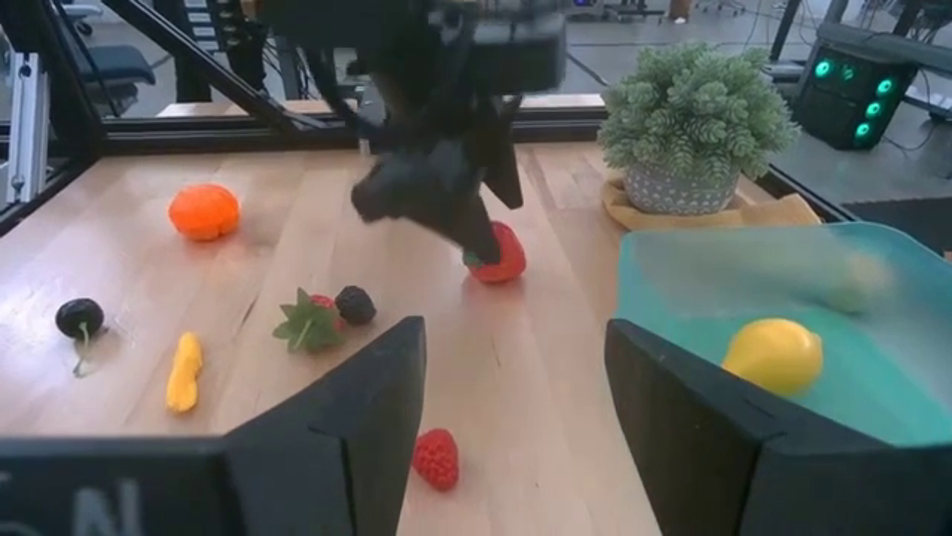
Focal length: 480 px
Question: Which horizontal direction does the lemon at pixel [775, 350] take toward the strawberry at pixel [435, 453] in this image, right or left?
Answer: left

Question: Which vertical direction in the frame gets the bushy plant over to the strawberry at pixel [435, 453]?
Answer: down

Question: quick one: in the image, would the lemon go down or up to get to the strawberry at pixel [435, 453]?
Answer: down

